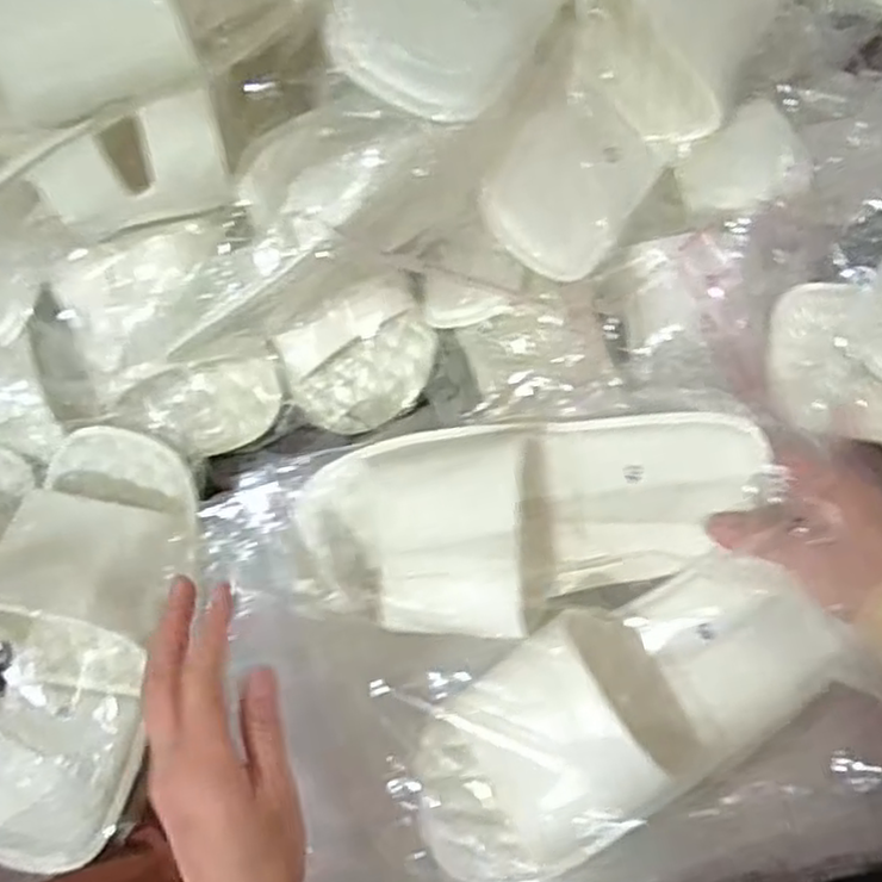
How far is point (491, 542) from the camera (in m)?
0.434
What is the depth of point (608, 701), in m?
0.392
